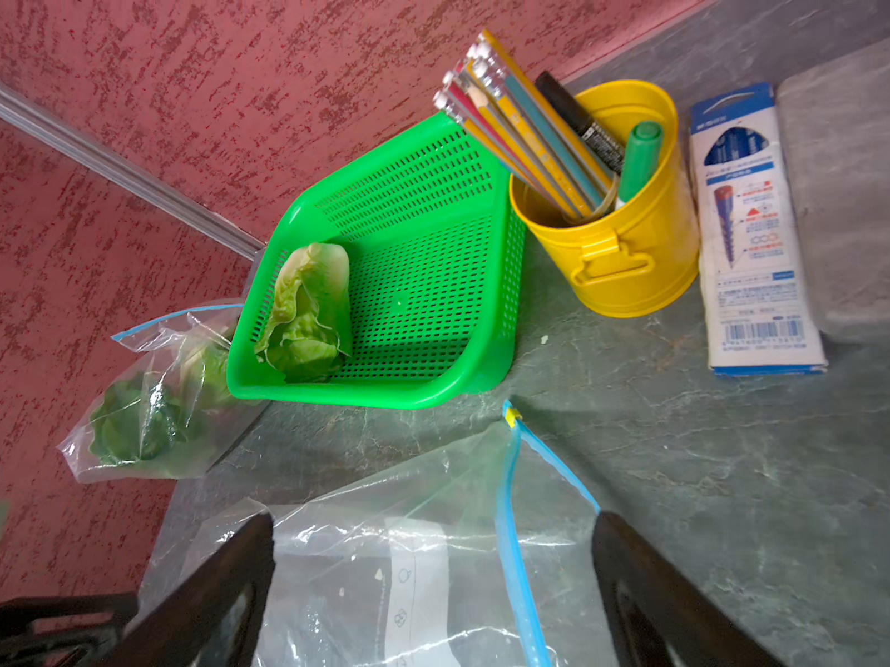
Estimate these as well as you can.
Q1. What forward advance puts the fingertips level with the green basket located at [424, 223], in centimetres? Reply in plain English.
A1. 40.5cm in the pointing direction.

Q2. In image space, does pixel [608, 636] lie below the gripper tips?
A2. Yes.

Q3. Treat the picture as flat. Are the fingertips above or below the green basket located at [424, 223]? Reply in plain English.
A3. The fingertips appear below the green basket located at [424, 223] in the picture.

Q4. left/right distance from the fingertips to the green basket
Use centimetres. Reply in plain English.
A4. Estimate: 0.7cm to the left.

